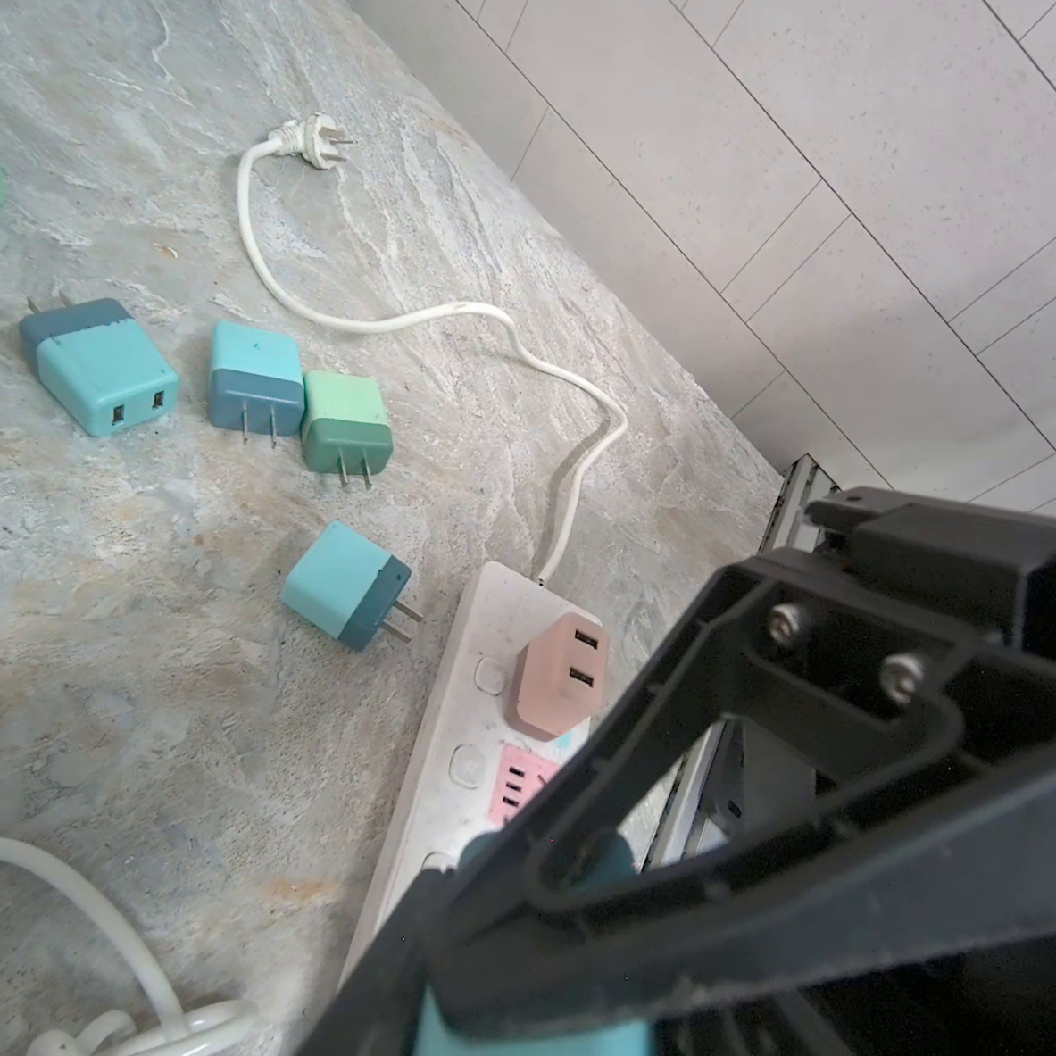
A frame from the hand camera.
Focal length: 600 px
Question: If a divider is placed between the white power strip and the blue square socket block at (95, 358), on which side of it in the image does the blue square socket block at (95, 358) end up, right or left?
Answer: Left.

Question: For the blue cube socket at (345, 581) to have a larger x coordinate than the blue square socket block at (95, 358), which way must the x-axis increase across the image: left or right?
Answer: Right.

